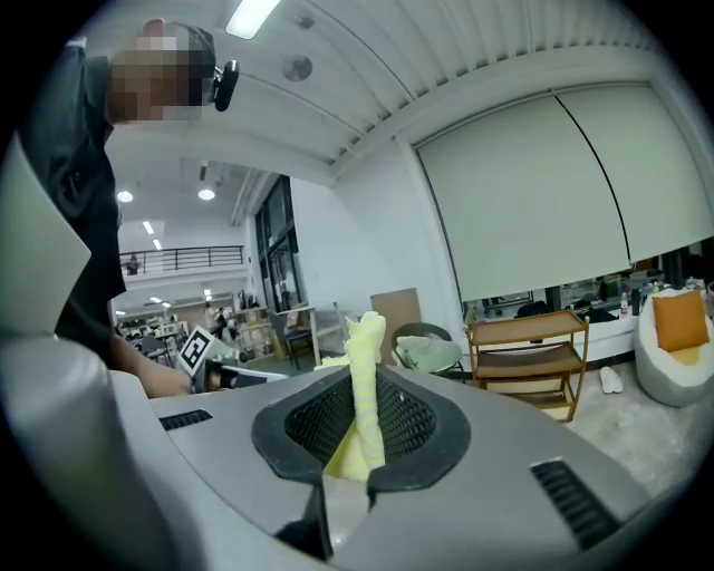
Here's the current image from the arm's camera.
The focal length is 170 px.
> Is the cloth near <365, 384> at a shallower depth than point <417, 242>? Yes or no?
yes
